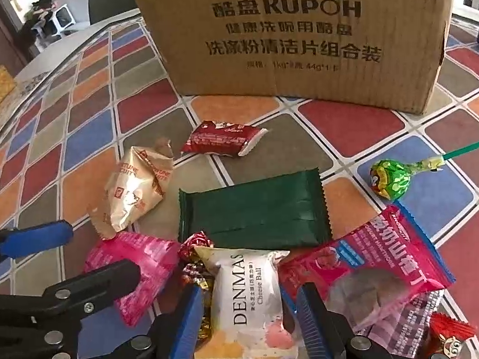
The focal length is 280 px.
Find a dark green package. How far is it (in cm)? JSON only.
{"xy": [279, 211], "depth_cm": 16.1}
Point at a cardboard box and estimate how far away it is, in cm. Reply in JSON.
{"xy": [309, 8], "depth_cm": 14.2}
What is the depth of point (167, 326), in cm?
8.7
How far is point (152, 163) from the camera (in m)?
0.167
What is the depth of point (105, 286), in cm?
11.3
